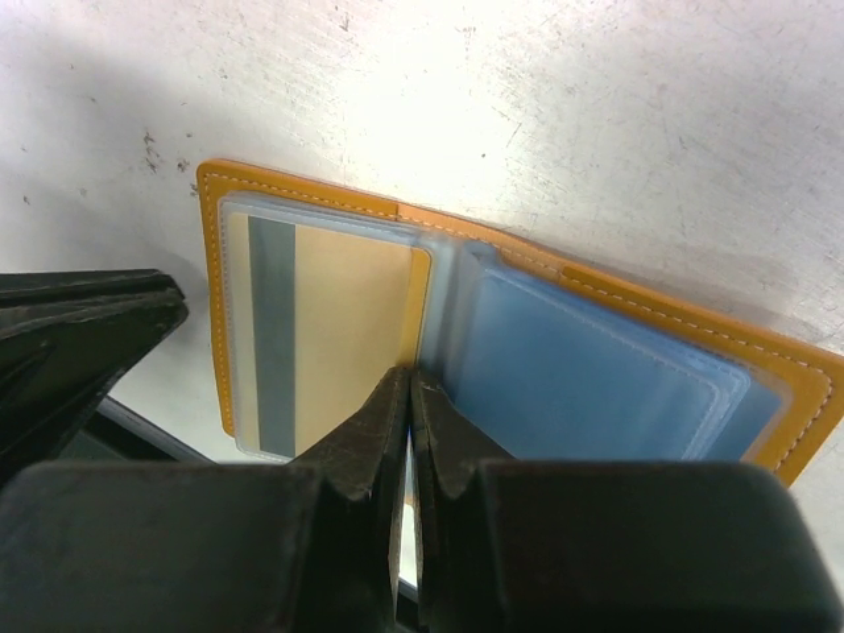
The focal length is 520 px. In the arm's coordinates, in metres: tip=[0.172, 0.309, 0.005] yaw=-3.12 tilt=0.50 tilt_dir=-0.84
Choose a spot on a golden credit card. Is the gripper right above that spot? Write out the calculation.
Golden credit card: at (346, 336)
Going straight down, the gripper lands at: (414, 371)
Offset right in the image ~ -0.018 m
Offset up in the image ~ 0.012 m
Image right, in the arm's axes = (cos(yaw), sin(yaw)) = (cos(-3.12), sin(-3.12)) = (-1.000, -0.022)
Image up, in the arm's axes = (-sin(yaw), cos(yaw)) = (0.022, -1.000)
Move = offset right * image right + offset up * image up = -0.018 * (-1.000, -0.022) + 0.012 * (0.022, -1.000) = (0.018, -0.012) m
New position = tip + move = (0.172, 0.309) + (0.018, -0.012) = (0.190, 0.297) m
Distance to move = sqrt(0.018**2 + (-0.012)**2) = 0.022 m
Lined up (within 0.02 m)? 0.022 >= 0.02, so no
